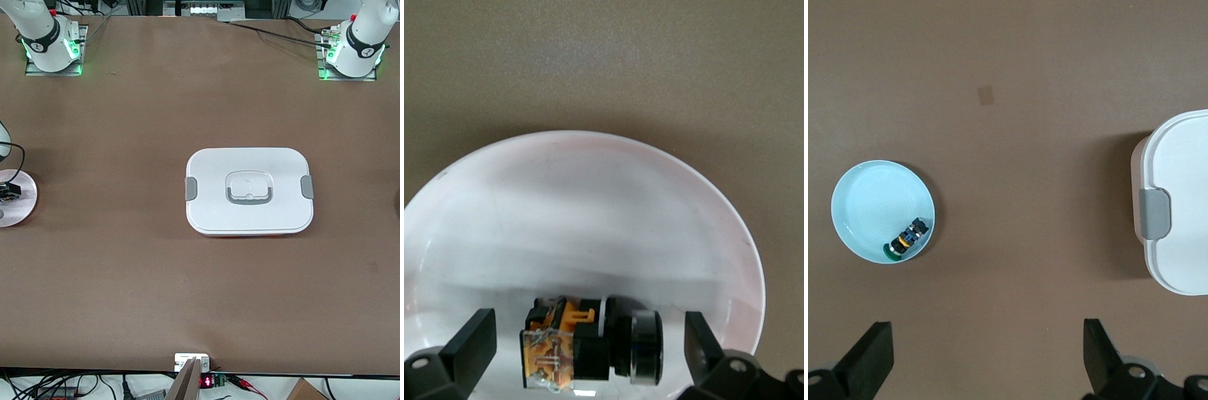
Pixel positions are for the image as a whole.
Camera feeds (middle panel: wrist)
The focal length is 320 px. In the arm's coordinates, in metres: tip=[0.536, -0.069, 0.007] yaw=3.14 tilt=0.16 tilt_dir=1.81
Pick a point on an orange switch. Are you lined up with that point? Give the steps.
Orange switch: pixel (591, 340)
Spot straight below the gripper: (592, 318)
Offset right in the picture ~ 0.000 m
Offset up in the picture ~ 0.004 m
Picture right, in the arm's axes = (cos(yaw), sin(yaw)) = (cos(3.14), sin(3.14)) = (-1.000, 0.002)
Picture up, in the arm's axes = (-sin(yaw), cos(yaw)) = (-0.002, -1.000)
Move = offset right * picture right + offset up * picture up = 0.000 * (-1.000, 0.002) + 0.004 * (-0.002, -1.000) = (0.000, -0.004) m
Target = tip + move = (0.536, -0.069) + (0.000, -0.004) = (0.536, -0.073) m
Distance to move = sqrt(0.000**2 + (-0.004)**2) = 0.004 m
Lined up (within 0.02 m)? 0.004 < 0.02, so yes
